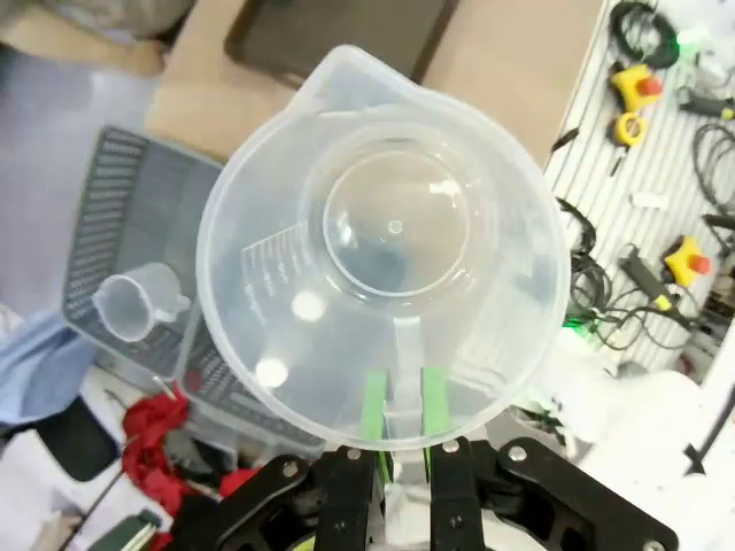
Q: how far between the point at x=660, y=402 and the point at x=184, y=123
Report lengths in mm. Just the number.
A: 778
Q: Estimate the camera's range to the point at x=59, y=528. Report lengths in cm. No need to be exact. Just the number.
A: 196
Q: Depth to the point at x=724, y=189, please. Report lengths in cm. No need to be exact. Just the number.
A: 69
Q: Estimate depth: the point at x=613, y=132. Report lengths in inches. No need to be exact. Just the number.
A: 27
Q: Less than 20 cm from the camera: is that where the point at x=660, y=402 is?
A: No.
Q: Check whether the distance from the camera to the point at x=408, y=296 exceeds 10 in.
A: No.
